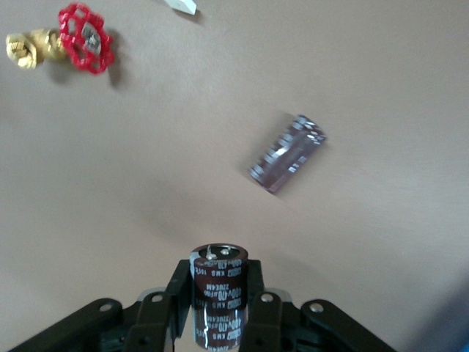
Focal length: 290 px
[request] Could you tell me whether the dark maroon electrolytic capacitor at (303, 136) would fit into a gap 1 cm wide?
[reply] No
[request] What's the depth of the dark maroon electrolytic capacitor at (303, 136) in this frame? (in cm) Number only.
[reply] 21.0
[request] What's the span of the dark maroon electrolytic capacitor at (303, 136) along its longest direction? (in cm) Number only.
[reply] 6.1
